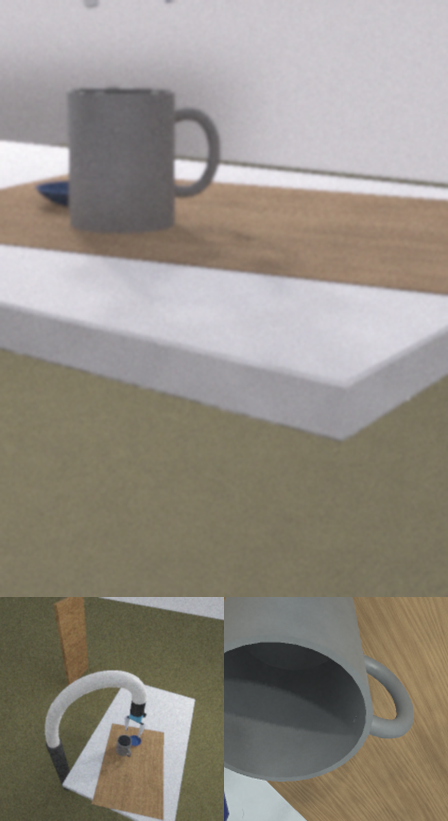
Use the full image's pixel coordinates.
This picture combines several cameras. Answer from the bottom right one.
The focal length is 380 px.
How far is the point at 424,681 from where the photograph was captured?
0.276 metres

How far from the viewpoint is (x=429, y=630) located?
0.250 m

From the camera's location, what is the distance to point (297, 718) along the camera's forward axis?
22.1 cm

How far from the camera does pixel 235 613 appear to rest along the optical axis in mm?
160

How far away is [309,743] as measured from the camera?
20.3 cm

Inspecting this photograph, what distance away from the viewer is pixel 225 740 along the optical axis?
0.611 feet

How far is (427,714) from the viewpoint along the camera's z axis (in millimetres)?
297

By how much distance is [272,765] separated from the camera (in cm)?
19.2
